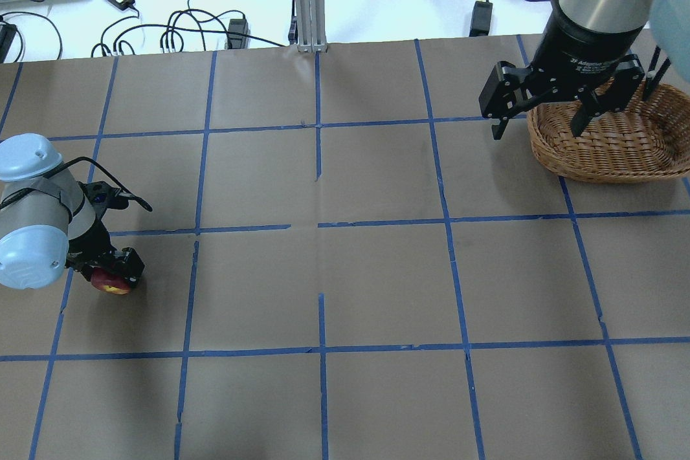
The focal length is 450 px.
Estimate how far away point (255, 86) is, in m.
1.039
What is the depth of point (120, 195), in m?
0.741
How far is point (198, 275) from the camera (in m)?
0.858
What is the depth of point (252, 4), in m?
1.260
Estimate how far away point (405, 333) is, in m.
0.791
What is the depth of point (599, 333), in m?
0.773
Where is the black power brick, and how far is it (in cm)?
(481, 21), 115.4 cm
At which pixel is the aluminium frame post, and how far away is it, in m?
(311, 15), 0.974 m
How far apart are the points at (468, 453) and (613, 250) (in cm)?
45.8
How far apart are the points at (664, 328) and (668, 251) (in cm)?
15.2
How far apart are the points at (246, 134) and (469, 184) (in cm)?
47.7
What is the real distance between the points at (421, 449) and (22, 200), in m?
0.665
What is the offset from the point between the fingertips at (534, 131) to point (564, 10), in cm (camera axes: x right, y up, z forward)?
-5.4, 6.6, -16.1
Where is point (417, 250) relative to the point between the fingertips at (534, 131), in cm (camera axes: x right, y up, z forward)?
-6.9, -15.7, 30.8
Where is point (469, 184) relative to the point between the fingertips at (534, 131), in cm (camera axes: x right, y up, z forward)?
4.8, -2.6, 35.8
